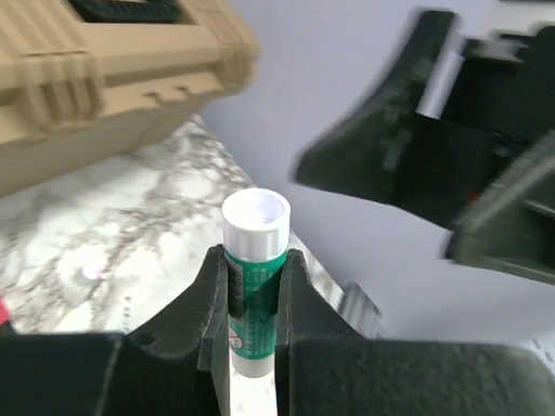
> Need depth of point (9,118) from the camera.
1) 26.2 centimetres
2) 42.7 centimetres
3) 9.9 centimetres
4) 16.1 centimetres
1) 26.2 centimetres
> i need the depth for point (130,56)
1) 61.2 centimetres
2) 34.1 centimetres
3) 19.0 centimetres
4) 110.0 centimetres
2) 34.1 centimetres
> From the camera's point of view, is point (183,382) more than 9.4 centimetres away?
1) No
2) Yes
1) No
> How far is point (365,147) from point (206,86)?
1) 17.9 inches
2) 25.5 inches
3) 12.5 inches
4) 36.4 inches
3) 12.5 inches
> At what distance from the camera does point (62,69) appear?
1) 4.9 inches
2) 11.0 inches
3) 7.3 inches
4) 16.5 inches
2) 11.0 inches
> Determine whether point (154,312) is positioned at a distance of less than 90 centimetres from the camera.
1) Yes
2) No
1) Yes
